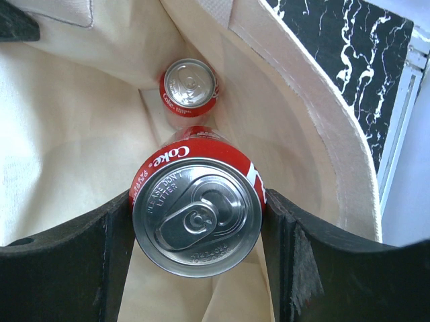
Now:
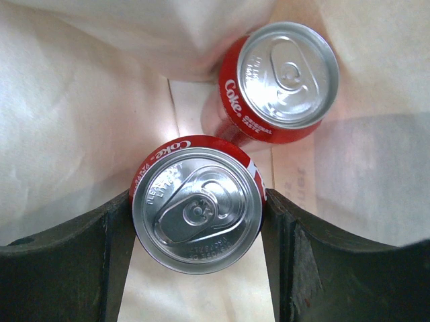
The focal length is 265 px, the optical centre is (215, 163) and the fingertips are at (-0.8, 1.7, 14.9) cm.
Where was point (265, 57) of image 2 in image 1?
[176, 78]
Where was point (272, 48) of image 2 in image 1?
[178, 73]
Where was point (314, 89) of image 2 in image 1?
[204, 85]
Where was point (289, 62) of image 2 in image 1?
[188, 77]
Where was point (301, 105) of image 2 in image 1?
[200, 94]
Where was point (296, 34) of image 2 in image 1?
[189, 63]
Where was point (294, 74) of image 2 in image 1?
[192, 82]
